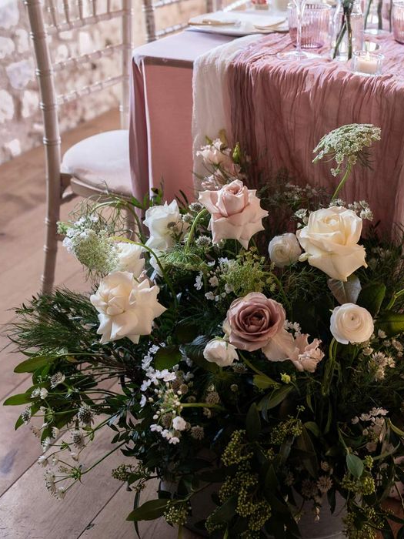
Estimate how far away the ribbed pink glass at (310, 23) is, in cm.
160.8
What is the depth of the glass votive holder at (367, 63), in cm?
139.4
